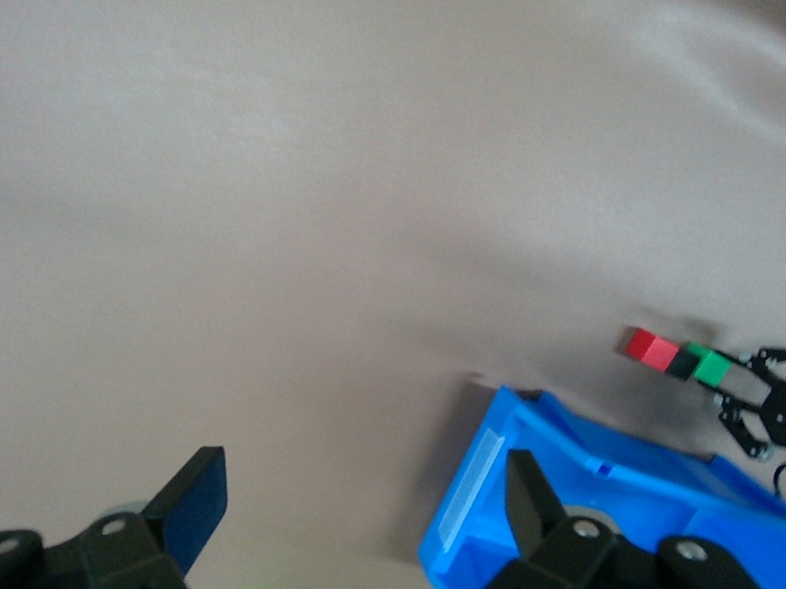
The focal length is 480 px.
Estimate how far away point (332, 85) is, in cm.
47.3
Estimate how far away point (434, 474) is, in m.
0.60
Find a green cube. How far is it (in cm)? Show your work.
Location: (714, 367)
Edges: (697, 380), (712, 350)
Size in the image = √((712 − 697)² + (380 − 350)²) = 34 px
Actual size ≈ 3.8 cm
Distance from the camera = focal length × actual size / size in the image = 480 × 3.8 / 34 = 53.6 cm
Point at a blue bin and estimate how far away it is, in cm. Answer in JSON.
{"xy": [620, 465], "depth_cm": 45.5}
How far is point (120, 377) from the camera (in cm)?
53.6
